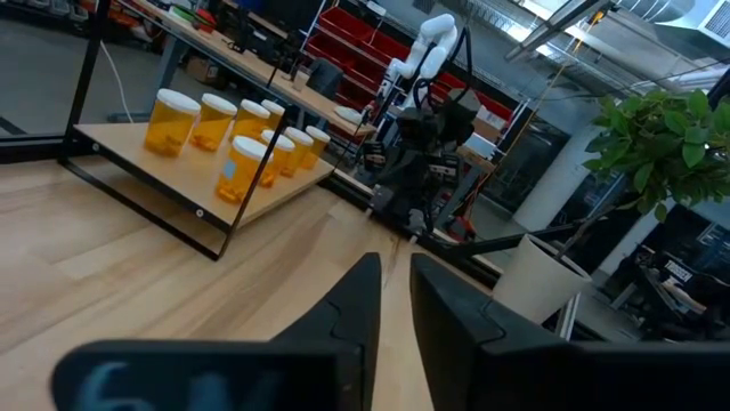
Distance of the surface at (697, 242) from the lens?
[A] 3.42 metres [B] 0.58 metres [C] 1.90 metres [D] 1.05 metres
A
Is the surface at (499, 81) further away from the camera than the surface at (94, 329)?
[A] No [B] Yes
B
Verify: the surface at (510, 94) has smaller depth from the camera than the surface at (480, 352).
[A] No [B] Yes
A
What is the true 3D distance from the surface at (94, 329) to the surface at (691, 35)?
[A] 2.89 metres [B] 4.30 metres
B
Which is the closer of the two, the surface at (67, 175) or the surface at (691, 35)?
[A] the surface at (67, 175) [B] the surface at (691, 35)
A
